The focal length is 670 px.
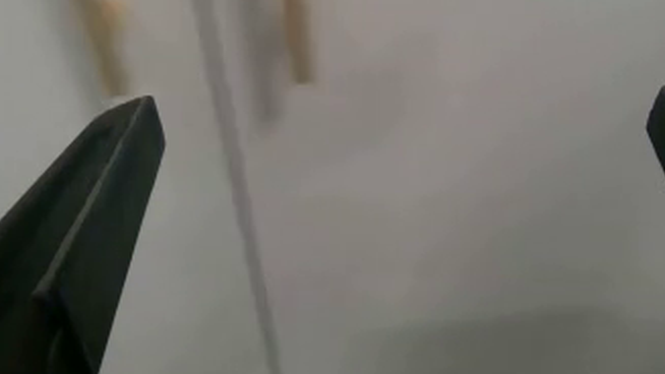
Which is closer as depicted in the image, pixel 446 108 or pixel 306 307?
pixel 446 108

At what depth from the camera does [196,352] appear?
0.476 metres

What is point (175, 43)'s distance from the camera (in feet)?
0.960

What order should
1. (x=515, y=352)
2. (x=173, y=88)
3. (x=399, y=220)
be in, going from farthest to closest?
(x=515, y=352) > (x=399, y=220) > (x=173, y=88)

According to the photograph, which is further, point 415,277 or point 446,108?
point 415,277

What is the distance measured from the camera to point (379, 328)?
0.482m

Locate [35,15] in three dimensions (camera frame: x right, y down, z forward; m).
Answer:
(-0.122, -0.071, 0.275)

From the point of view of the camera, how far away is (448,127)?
0.345 metres

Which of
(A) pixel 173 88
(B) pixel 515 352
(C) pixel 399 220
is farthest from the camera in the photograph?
(B) pixel 515 352

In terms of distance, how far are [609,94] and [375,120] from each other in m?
0.124

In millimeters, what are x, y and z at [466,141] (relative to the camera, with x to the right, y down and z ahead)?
(73, -25, 354)

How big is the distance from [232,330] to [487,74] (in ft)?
0.828

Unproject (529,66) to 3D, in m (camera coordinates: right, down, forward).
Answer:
(0.098, -0.060, 0.321)

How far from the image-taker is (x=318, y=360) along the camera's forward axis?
0.506m

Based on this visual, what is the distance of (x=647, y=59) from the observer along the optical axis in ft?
1.065

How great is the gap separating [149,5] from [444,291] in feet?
0.914

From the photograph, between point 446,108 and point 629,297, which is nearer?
point 446,108

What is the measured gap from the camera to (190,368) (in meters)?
0.490

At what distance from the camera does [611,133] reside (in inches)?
14.17

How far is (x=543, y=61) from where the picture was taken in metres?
0.319

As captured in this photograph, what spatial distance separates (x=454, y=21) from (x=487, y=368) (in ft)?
1.122

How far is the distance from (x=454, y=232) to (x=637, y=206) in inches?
4.64

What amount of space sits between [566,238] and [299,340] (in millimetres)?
198
